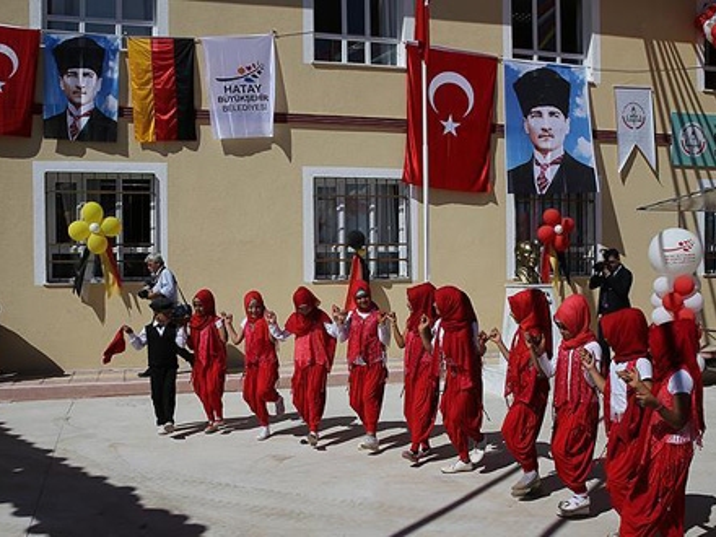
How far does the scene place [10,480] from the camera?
251 inches

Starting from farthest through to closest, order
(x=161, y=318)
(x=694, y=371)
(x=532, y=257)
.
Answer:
(x=532, y=257) → (x=161, y=318) → (x=694, y=371)

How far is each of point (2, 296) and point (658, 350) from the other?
349 inches

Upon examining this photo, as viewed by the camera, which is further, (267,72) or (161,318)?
(267,72)

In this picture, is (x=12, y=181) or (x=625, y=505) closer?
(x=625, y=505)

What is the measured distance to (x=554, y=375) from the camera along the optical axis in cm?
569

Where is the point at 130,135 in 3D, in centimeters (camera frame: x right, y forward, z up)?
(-308, 1150, 180)

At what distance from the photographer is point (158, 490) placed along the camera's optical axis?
6.14 metres

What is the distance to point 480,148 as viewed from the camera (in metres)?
13.0

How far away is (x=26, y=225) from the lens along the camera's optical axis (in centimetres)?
1105

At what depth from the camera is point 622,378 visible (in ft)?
15.0

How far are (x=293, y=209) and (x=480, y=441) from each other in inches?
234

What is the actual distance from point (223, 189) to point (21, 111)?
9.21 feet

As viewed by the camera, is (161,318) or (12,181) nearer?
(161,318)

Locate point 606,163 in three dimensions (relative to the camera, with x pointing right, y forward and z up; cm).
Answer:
(396, 1383, 168)

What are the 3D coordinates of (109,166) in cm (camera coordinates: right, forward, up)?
(-334, 1139, 137)

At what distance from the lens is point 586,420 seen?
5.40 meters

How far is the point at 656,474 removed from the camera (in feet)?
15.0

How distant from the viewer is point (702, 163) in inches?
568

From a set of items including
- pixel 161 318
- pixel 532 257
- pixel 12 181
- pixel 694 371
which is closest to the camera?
pixel 694 371

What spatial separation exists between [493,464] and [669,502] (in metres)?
2.50

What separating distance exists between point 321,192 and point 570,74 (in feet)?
14.8

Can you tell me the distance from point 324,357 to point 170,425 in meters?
1.73
